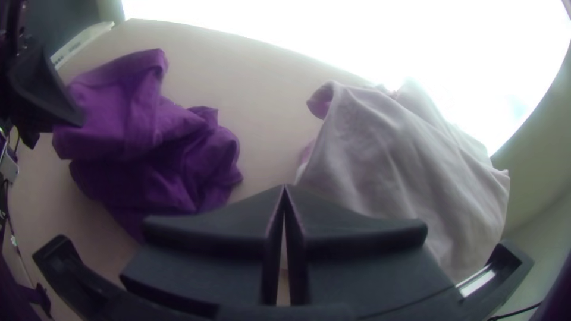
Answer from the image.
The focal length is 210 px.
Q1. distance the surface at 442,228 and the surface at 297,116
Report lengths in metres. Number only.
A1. 0.257

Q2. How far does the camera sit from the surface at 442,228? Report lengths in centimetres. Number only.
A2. 12.1

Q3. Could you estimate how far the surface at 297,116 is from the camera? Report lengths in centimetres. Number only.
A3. 32.4

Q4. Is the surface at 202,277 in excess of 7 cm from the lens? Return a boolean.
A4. false

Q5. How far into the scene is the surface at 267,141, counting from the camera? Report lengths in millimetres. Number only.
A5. 286

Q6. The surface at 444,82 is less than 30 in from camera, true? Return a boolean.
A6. true

